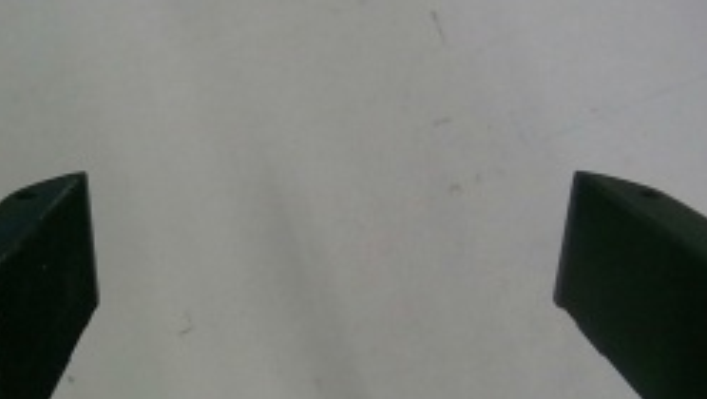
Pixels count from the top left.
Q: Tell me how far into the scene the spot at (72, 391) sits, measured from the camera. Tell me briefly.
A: The spot at (72, 391) appears at a camera distance of 22.1 centimeters.
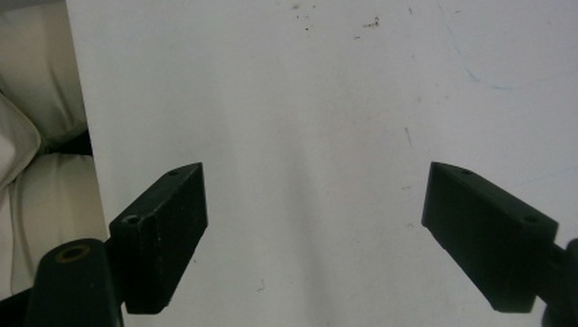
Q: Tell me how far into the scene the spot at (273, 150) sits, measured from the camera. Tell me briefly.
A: The spot at (273, 150) appears at a camera distance of 22.2 centimeters.
